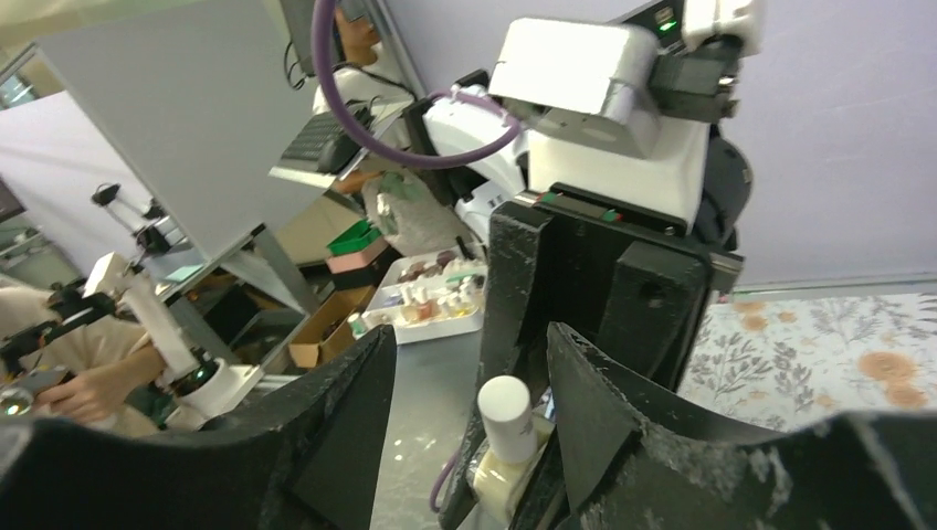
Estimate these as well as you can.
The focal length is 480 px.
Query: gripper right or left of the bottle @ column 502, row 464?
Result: Left.
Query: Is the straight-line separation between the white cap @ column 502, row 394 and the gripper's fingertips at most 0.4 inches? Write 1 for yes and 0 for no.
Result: 0
